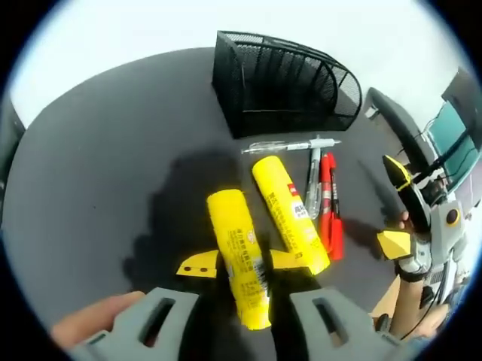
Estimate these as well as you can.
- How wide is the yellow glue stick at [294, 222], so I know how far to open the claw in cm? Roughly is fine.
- around 3 centimeters
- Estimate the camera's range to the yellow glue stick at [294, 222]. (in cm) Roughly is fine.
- around 12 centimeters
